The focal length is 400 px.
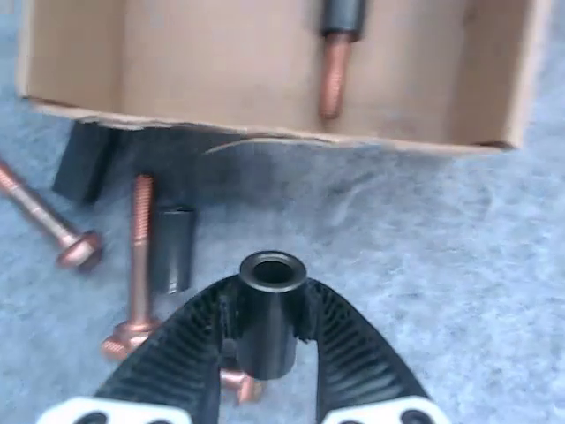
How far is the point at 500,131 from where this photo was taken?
0.118 metres

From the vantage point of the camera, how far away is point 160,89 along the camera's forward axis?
0.169 m

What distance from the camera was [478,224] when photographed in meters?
0.167

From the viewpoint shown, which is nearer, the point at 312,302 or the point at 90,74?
the point at 312,302

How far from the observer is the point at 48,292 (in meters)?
0.186

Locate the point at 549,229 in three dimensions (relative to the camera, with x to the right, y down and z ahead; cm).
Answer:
(10.6, 0.7, 16.5)

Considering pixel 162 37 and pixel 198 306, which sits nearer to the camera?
pixel 198 306

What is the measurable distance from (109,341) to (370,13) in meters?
0.179

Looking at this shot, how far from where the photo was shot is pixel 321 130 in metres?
0.166

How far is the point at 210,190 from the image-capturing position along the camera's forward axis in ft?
0.576

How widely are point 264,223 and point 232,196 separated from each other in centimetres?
1.8

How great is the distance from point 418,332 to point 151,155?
5.51 inches

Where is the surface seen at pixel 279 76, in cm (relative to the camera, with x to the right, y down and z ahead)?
(-0.6, -5.7, 16.6)

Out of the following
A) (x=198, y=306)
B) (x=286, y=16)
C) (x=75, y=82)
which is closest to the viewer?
(x=198, y=306)

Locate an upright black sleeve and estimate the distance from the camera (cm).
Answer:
[267, 318], 10.8 cm

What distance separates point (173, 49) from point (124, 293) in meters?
0.110

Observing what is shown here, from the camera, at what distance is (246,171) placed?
17.4 cm

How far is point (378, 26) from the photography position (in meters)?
0.161
